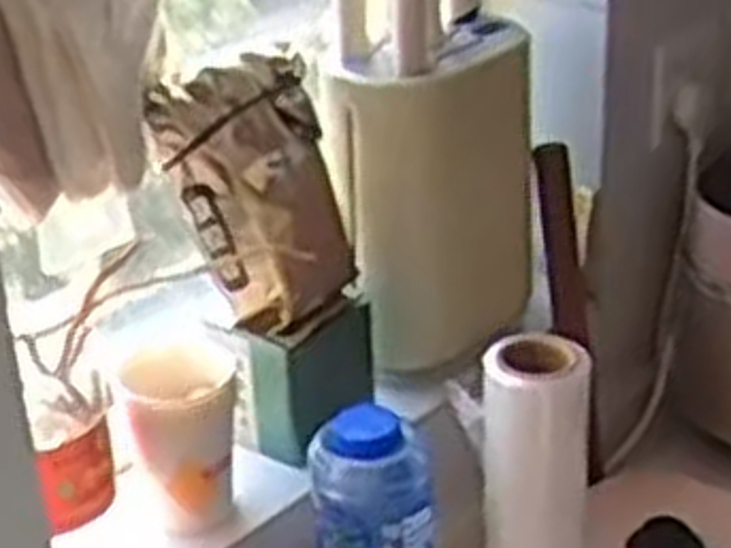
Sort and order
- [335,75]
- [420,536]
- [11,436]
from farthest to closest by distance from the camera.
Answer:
[335,75] → [420,536] → [11,436]

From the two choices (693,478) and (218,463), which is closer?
(218,463)

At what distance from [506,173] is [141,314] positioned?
281 mm

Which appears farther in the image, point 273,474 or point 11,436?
point 273,474

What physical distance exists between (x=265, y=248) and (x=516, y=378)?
18.2 cm

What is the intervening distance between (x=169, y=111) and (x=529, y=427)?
28.3cm

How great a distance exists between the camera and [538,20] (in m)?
1.126

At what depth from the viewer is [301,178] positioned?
0.971m

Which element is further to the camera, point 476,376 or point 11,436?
point 476,376

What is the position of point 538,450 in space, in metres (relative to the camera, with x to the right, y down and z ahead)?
(0.102, 0.104, 0.901)

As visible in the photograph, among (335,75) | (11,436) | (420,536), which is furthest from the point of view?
(335,75)

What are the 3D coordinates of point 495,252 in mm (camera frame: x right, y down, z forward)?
(95, -15, 1128)

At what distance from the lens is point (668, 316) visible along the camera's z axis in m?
1.220

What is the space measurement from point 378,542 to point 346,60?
12.87 inches

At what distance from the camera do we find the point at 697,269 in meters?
1.143

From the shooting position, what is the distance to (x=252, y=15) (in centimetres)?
105.3

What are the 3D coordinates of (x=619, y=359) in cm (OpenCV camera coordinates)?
(21.5, 7.2, 130.0)

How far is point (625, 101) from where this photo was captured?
1.124 m

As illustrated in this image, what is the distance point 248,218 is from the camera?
94.7 centimetres

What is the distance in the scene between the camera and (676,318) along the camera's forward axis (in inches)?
47.78

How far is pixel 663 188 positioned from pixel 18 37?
21.84 inches

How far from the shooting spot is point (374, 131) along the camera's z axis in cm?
104.2

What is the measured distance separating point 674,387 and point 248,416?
0.437m
